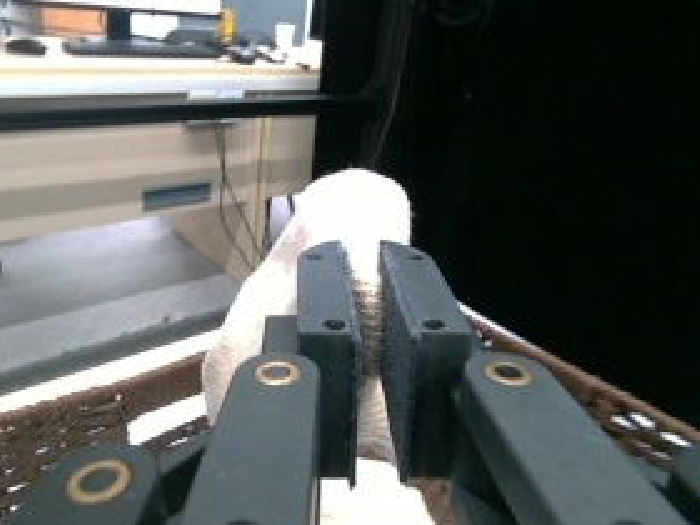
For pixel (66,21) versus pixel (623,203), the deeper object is pixel (66,21).
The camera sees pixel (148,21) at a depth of 1.7m.
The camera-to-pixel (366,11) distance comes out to 1.4m.
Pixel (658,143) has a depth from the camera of 1.2m.
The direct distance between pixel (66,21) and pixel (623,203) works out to 1.6m.
